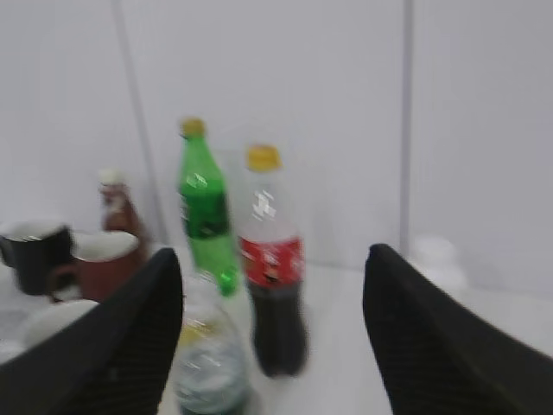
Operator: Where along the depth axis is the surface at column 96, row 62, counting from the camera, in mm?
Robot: 623 mm
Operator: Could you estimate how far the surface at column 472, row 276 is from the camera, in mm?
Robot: 556 mm
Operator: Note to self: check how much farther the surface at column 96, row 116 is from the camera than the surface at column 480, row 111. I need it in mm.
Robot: 194 mm
